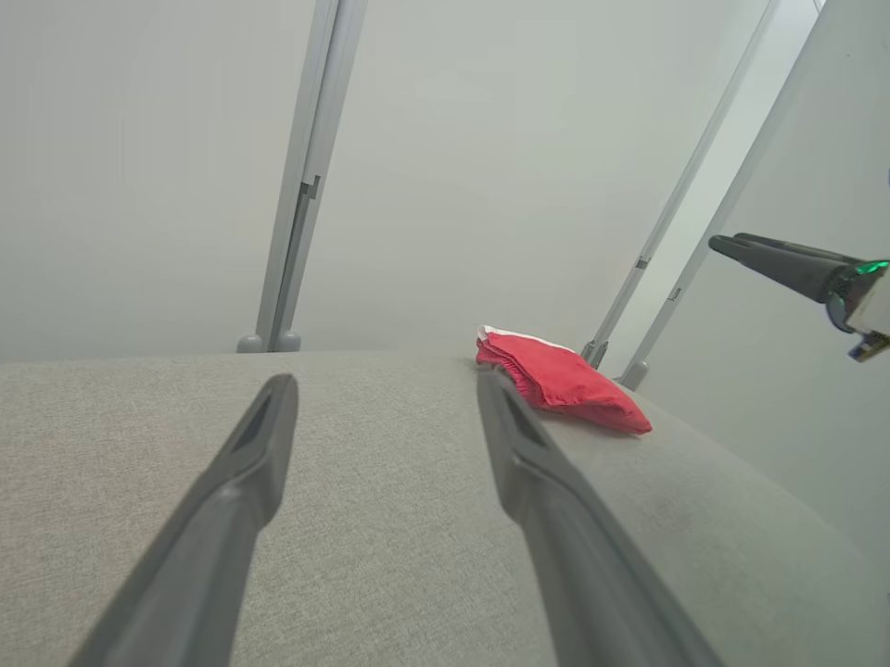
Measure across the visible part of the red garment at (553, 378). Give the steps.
Real size ~ 17.7 cm
Endpoints: (477, 354), (636, 405)
Size in pixels = sqrt((636 - 477)**2 + (405 - 354)**2) = 167 px
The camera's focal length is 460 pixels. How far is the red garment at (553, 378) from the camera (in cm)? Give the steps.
Depth = focal length * real size / size in pixels = 460 * 17.7 / 167 = 48.8 cm
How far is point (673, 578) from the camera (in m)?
0.32
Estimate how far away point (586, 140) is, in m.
0.91
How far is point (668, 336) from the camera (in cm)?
120.9
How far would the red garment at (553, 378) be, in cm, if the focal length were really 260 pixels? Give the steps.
Depth = focal length * real size / size in pixels = 260 * 17.7 / 167 = 27.6 cm
